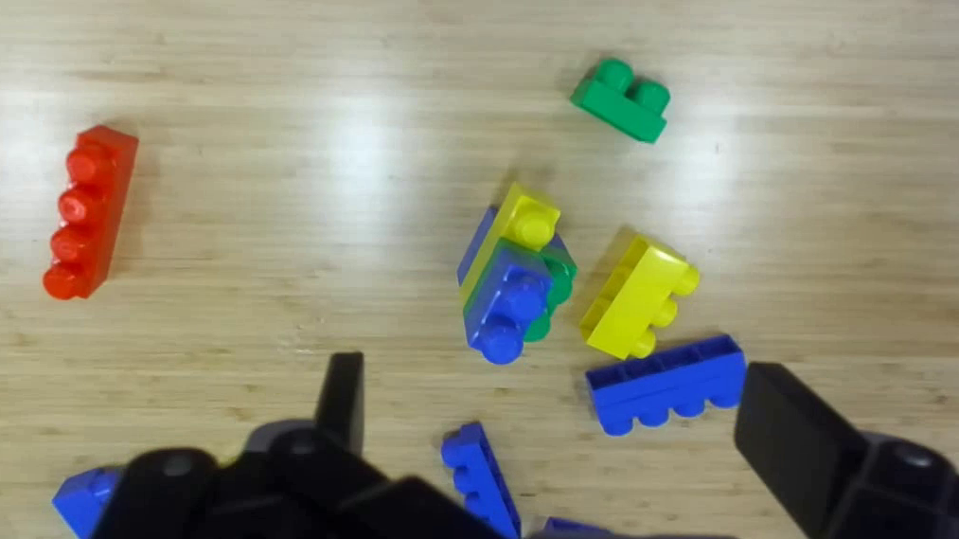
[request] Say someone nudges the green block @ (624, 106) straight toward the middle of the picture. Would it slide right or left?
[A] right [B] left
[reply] [B] left
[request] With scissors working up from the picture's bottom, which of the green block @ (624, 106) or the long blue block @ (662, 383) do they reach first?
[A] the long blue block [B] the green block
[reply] [A] the long blue block
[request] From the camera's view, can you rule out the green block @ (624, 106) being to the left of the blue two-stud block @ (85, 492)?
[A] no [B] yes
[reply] [B] yes
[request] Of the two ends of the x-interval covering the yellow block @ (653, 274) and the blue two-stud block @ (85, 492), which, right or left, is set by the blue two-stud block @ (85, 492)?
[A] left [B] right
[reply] [A] left
